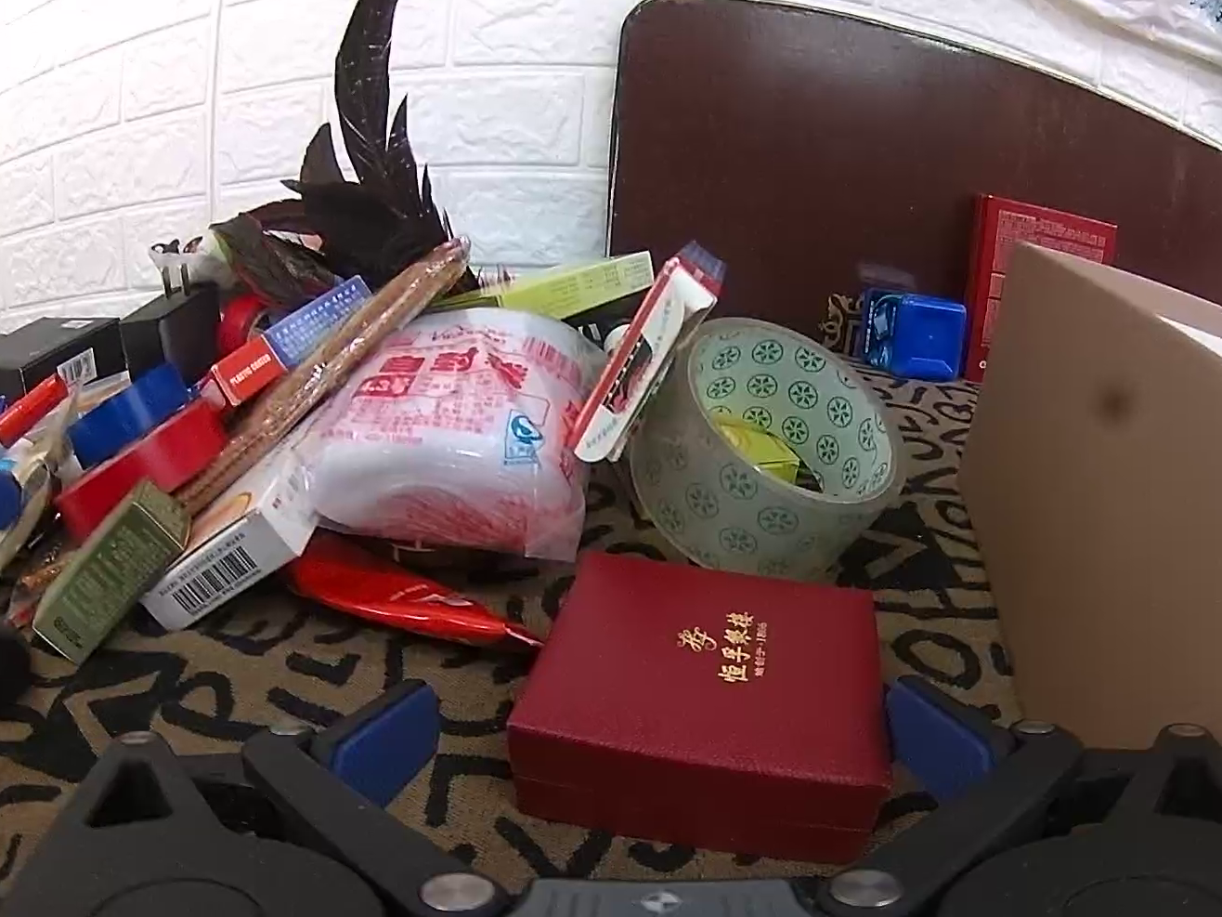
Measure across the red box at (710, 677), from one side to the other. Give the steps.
Real size ~ 6.2 cm
Edges: (685, 844), (727, 573)
Apparent size = sqrt((727 - 685)**2 + (844 - 573)**2) = 274 px
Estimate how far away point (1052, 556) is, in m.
0.177
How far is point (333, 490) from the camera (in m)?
0.175
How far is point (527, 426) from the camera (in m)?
0.184
